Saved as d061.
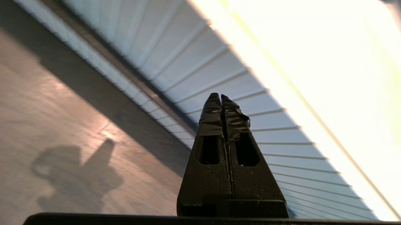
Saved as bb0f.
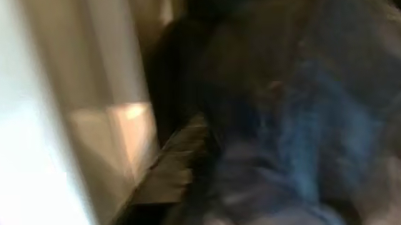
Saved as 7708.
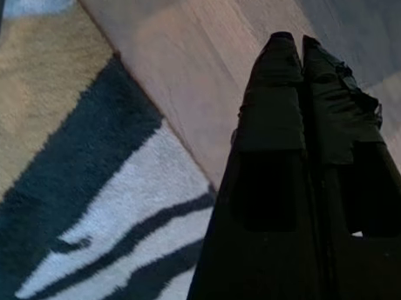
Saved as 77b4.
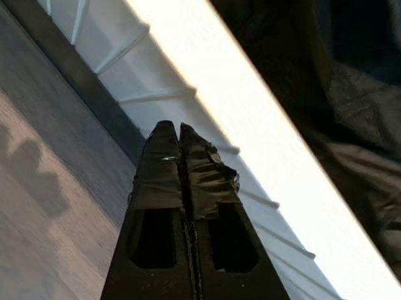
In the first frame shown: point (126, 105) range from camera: 48.8cm
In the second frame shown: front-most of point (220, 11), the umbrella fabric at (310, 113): the umbrella fabric at (310, 113)
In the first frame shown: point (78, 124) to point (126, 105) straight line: 10.8cm
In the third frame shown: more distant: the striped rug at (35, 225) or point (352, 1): the striped rug at (35, 225)
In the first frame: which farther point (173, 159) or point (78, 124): point (173, 159)
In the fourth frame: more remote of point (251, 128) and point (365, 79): point (365, 79)
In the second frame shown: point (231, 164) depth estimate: 14.0cm
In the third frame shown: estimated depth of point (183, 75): 59.1cm
